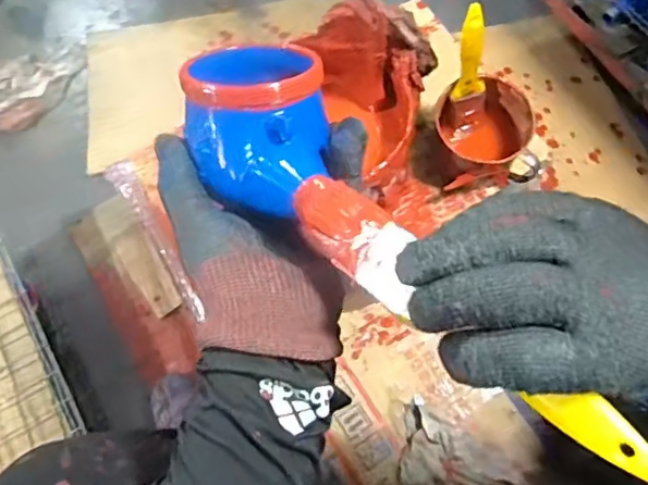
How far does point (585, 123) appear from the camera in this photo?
0.914 m

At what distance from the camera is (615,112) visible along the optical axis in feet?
3.024

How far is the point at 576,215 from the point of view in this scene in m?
0.247

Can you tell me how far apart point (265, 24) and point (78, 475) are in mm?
814

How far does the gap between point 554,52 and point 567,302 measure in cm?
84.0

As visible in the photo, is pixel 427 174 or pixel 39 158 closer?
pixel 427 174

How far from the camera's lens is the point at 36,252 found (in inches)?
35.38

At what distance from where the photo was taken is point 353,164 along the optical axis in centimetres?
33.7

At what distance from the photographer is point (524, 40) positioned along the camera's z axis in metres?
0.938

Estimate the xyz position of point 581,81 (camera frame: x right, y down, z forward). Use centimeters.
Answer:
(40.3, -25.4, 93.5)

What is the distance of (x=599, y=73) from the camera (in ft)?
3.053

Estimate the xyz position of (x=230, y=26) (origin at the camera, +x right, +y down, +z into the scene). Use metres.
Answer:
(-0.155, -0.363, 1.010)

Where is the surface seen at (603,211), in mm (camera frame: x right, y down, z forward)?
(116, -13, 251)

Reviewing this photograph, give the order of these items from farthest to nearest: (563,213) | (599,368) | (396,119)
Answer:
1. (396,119)
2. (563,213)
3. (599,368)

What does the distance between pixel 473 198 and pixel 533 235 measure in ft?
1.353

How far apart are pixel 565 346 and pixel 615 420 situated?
3.9 centimetres

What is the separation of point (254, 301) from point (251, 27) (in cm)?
79.8

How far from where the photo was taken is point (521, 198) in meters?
0.258

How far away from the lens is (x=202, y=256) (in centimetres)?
31.5

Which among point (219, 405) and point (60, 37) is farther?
point (60, 37)

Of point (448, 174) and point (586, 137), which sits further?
point (586, 137)

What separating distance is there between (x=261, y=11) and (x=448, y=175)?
53.0 centimetres

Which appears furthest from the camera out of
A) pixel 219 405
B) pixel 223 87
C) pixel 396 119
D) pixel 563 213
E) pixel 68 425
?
pixel 68 425
